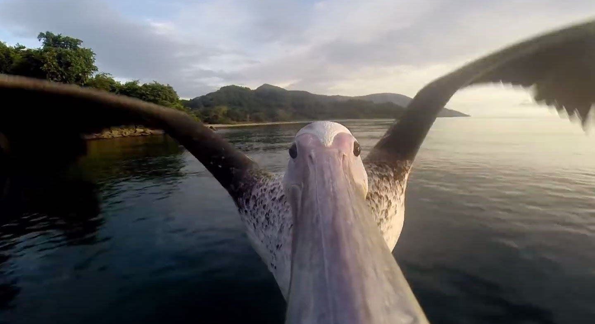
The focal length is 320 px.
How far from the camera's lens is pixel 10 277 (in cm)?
636

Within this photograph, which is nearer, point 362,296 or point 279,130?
point 362,296

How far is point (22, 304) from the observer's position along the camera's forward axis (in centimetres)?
541

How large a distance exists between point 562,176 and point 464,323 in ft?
41.6

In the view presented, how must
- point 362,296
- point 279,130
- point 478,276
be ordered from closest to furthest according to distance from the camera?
point 362,296 < point 478,276 < point 279,130

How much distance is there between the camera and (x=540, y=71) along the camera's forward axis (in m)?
5.35

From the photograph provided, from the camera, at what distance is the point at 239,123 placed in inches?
3144

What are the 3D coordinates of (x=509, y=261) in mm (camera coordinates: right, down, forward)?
(4155, 1944, 6142)

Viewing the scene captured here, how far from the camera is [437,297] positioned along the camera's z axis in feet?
16.6

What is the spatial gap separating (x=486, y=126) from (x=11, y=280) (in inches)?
2959

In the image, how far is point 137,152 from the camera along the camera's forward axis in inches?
995

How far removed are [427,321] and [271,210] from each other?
3.32 meters

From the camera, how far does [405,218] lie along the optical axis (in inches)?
350

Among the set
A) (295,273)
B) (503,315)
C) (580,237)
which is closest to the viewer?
(295,273)

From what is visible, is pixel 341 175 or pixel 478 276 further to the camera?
pixel 478 276

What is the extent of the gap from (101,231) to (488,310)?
894cm

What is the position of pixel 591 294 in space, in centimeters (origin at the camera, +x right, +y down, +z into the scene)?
(468, 210, 494)

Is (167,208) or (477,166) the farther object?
(477,166)

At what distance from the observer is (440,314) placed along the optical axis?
15.2ft

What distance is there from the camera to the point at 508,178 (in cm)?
1322

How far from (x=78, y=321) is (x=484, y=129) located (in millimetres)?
56865

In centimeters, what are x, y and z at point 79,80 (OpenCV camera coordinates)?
(-2628, -988, 3985)

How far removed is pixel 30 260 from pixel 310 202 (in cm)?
792
